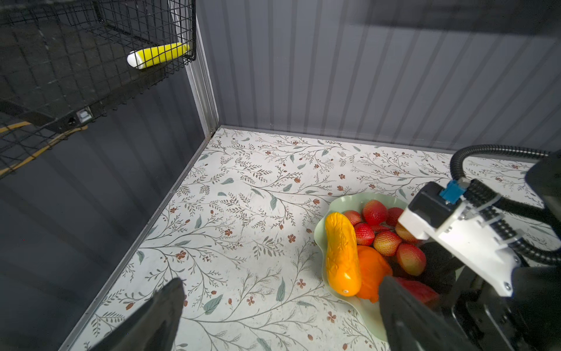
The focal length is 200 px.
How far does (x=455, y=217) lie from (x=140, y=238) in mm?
529

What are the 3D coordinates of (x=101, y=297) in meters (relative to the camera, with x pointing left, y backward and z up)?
(0.311, -0.340, -0.197)

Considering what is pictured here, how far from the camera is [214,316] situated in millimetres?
302

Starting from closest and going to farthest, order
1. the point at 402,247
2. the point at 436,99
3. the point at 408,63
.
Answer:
the point at 402,247 → the point at 408,63 → the point at 436,99

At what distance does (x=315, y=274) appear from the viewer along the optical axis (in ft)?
1.137

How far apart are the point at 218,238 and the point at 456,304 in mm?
352

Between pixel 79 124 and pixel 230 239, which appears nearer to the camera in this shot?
pixel 79 124

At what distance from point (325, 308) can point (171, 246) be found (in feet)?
0.967

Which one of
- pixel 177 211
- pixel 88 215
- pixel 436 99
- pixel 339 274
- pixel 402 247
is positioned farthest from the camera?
pixel 436 99

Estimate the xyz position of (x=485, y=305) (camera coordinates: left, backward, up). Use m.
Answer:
(-0.160, -0.154, -0.095)

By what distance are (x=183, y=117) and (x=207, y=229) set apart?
0.322 m

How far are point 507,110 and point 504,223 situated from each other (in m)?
0.581

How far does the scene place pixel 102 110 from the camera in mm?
183

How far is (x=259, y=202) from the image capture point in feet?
1.473

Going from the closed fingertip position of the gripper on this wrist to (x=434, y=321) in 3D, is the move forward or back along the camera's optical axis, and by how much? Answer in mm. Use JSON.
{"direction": "back", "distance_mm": 27}

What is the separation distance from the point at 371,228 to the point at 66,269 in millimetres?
491

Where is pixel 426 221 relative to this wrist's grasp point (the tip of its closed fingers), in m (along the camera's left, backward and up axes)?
(-0.142, -0.097, 0.009)

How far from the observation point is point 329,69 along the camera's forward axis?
0.529 meters

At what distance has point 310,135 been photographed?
0.625 m

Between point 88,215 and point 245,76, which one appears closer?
point 88,215

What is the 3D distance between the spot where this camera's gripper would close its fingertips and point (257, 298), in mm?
267

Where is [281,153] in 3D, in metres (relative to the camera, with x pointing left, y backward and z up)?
(-0.001, -0.565, 0.058)

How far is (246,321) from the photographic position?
29.9cm

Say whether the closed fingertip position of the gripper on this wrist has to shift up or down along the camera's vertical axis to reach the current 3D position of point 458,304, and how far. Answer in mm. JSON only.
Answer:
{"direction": "down", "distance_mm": 52}

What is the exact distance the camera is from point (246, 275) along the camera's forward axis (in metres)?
0.344

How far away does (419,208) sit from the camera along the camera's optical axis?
7.68 inches

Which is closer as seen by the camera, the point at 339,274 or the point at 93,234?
the point at 339,274
